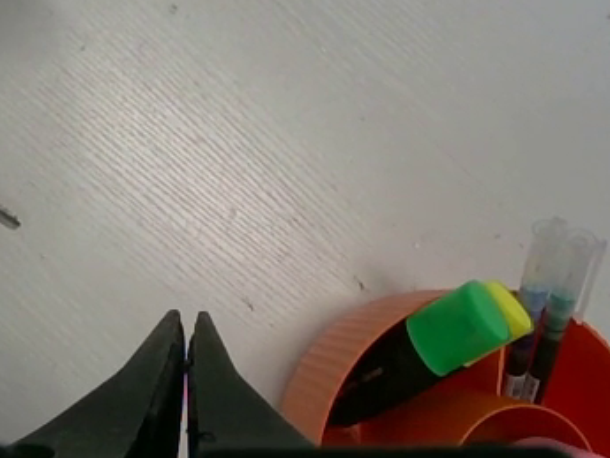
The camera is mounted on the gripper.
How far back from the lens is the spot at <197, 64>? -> about 36.8 cm
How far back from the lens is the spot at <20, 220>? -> about 33.6 cm
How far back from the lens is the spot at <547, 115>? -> about 42.0 cm
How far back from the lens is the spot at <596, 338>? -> about 30.6 cm
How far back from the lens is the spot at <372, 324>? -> about 29.2 cm
